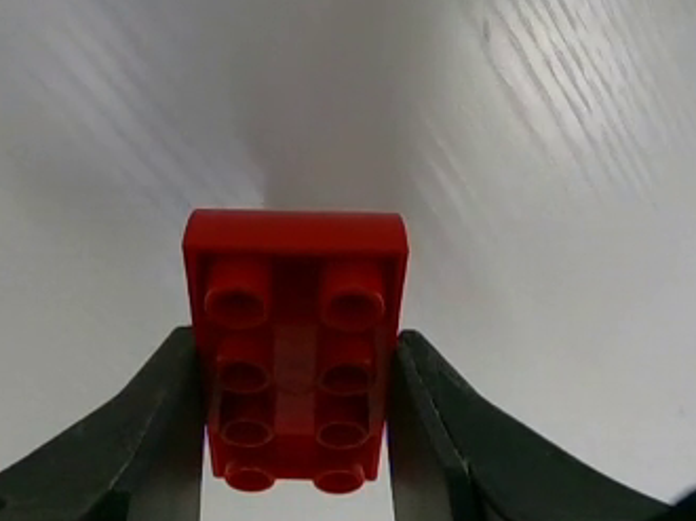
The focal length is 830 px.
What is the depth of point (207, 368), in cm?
13.6
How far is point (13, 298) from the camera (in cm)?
19.5
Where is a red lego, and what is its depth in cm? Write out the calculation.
Pixel: (294, 292)
Endpoints: (198, 349), (390, 354)
Span in the image = √((390 − 198)² + (354 − 349)²) = 192 px
Real span ≈ 3.1 cm
Distance from the camera = focal length × real span / span in the image = 830 × 3.1 / 192 = 13.4 cm
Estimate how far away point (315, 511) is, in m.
0.22
